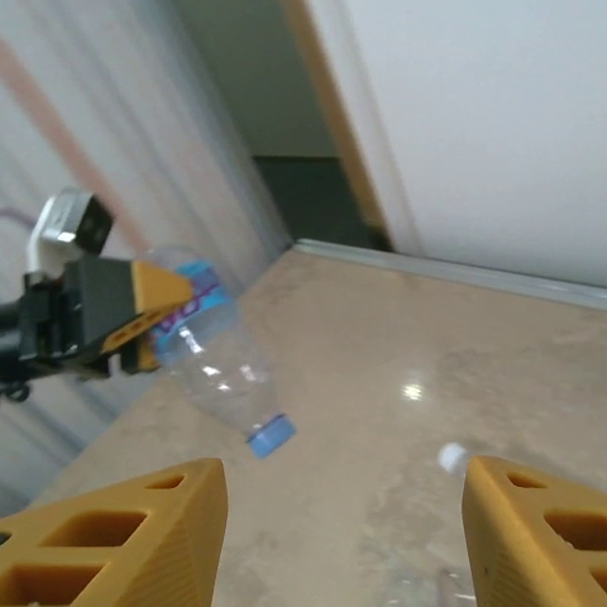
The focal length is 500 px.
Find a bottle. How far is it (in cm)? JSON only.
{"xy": [202, 342], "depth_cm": 33.1}
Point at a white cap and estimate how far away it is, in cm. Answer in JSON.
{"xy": [453, 454], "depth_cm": 51.2}
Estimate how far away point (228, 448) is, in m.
0.690
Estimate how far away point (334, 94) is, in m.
0.806
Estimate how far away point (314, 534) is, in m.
0.550
